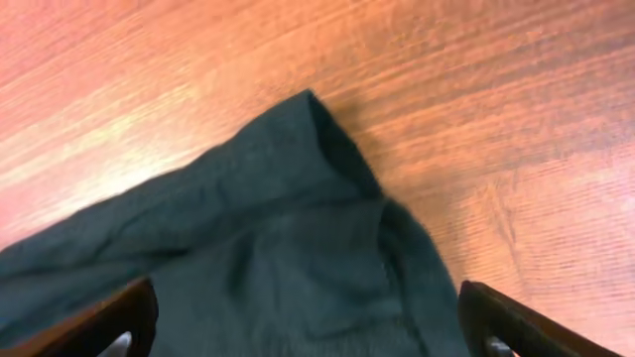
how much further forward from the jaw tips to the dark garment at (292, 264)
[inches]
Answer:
2.8 in
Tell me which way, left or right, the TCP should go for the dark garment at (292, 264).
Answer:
Left
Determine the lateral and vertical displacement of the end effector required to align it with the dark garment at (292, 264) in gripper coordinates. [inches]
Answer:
Left 0.5 in; down 1.8 in
